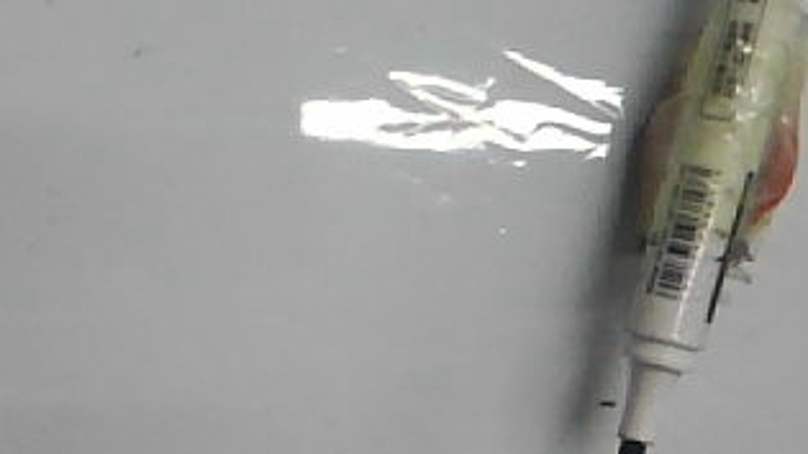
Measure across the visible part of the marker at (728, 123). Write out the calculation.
Physical size ≈ 2.5 cm
Edges: (658, 110), (794, 136)
Size in pixels = √((794 - 658)² + (136 - 110)²) = 138 px
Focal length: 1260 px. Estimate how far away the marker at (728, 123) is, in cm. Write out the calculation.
Depth = focal length · physical size / size in pixels = 1260 · 2.5 / 138 = 22.8 cm
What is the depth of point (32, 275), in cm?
23.2
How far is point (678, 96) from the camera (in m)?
0.23
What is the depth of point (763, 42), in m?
0.22
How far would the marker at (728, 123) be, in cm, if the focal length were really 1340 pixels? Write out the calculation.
Depth = focal length · physical size / size in pixels = 1340 · 2.5 / 138 = 24.3 cm
